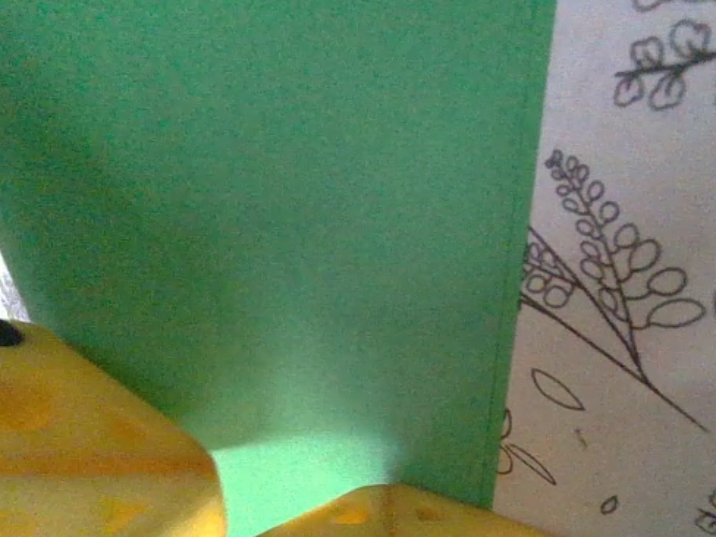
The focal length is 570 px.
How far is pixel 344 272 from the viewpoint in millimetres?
72

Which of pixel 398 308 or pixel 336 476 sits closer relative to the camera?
pixel 398 308

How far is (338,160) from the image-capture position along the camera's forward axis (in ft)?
0.216

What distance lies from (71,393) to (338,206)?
4.8 cm

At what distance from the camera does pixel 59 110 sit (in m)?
0.089

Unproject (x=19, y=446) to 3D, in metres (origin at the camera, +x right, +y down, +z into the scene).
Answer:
(-0.042, 0.022, 0.072)

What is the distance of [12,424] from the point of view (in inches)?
3.03

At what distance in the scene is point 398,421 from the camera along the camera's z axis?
3.09 inches

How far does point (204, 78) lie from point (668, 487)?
2.74 inches

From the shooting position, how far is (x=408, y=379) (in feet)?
0.242

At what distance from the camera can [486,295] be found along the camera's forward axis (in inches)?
2.46

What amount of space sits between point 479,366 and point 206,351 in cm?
4.9

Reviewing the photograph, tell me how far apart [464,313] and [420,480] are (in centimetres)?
3.1

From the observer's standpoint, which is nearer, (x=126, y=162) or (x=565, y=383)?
(x=565, y=383)

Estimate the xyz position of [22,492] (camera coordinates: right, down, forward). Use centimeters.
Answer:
(-4.0, 2.7, 6.8)

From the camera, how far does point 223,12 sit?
6.7 cm

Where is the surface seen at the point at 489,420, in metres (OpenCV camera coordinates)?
(0.016, 0.019, 0.070)

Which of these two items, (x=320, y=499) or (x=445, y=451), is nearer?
(x=445, y=451)

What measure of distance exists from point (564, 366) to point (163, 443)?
0.057m

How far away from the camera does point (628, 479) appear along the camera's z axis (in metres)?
0.058
